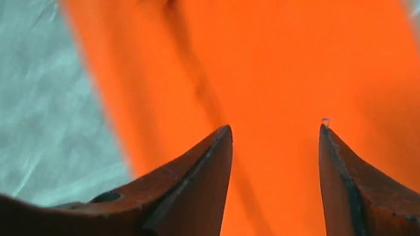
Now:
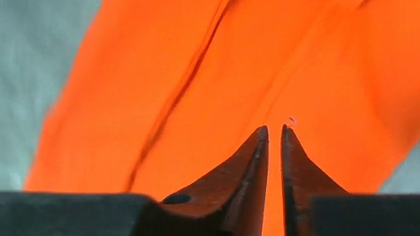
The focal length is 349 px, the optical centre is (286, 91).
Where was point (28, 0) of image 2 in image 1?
out of view
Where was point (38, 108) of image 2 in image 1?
out of view
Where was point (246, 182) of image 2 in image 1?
on the gripper
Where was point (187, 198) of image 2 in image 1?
on the gripper
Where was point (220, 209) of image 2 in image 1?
on the gripper
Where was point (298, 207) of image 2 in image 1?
on the gripper
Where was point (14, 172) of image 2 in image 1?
out of view
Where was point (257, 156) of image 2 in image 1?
on the gripper
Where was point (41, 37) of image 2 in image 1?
out of view
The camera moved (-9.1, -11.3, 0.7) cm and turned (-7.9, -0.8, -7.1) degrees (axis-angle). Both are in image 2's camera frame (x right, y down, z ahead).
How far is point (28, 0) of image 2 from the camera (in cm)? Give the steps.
Same point in image 1: out of view, so can't triangulate
Depth by eye ≈ 27.4 cm
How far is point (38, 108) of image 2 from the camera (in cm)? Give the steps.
Same point in image 1: out of view, so can't triangulate
Depth by eye ≈ 30.2 cm
